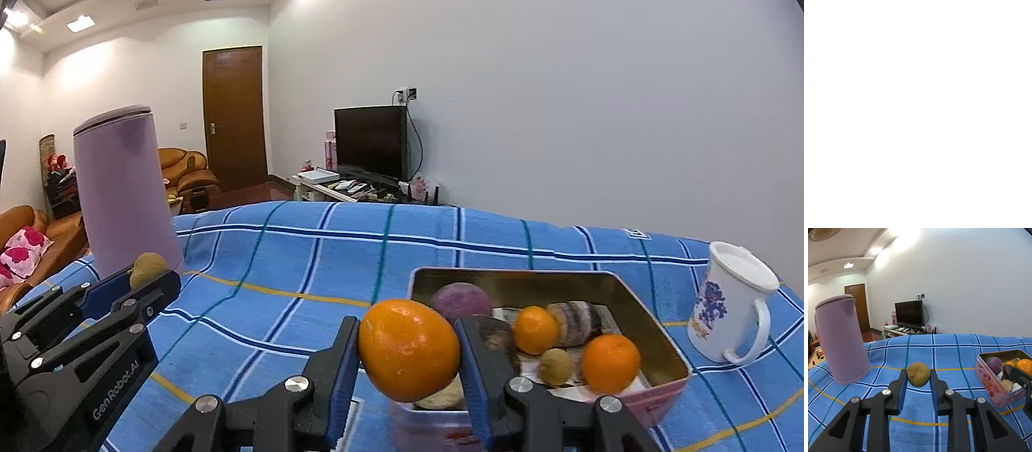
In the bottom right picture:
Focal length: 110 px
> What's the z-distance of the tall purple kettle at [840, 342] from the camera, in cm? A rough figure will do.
The depth is 20cm.
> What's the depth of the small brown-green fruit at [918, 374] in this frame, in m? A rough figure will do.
It's about 0.10m away.
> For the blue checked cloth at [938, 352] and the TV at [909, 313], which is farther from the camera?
The TV is the more distant one.
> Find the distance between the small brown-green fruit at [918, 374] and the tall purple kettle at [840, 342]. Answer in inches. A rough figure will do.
Just about 9in.
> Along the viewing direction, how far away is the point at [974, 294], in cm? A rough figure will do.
Close to 113cm.
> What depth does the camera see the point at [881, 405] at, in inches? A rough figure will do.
The point at [881, 405] sits about 2in away.
